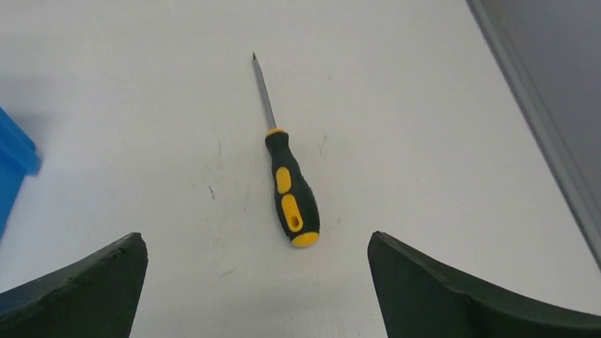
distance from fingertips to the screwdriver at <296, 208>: 5.3 inches
